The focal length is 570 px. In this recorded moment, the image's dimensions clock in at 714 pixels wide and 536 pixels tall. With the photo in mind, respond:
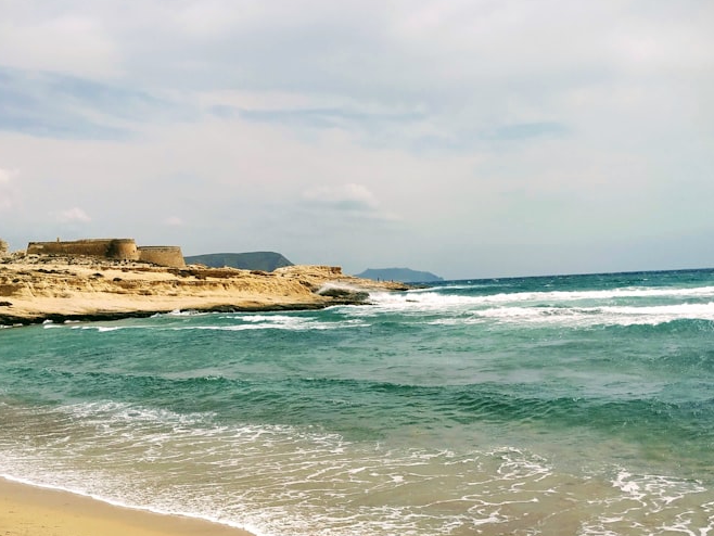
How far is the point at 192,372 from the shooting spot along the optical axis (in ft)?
47.1

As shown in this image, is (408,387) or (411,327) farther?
(411,327)

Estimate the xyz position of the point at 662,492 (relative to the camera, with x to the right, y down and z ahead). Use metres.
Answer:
(3.20, 2.37, 6.04)

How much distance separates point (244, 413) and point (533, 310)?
23.7 metres

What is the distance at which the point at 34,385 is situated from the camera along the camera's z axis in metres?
13.1

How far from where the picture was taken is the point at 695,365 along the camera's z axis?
1281 cm

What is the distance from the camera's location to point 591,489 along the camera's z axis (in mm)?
6103

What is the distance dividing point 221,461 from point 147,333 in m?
18.7

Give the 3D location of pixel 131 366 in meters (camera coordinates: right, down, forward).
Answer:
(-6.40, 2.80, 15.65)

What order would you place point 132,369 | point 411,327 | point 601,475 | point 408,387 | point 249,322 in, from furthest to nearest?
point 249,322
point 411,327
point 132,369
point 408,387
point 601,475

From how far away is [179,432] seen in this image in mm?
8845

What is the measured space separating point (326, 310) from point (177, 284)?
1088cm

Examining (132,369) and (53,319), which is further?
(53,319)

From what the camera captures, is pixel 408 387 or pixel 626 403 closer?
pixel 626 403

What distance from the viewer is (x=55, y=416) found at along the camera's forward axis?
1011 centimetres

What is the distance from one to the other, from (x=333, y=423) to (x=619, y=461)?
4.15 metres

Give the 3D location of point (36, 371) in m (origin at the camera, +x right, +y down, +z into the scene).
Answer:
(-8.86, 2.87, 15.04)

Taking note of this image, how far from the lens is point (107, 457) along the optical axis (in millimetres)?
7529

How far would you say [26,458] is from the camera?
24.6 feet

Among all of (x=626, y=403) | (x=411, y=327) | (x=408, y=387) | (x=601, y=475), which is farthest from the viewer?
(x=411, y=327)

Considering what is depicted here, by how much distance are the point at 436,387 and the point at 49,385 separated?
29.9 feet

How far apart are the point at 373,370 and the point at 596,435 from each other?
6.68 metres

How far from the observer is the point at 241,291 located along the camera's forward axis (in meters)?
42.8
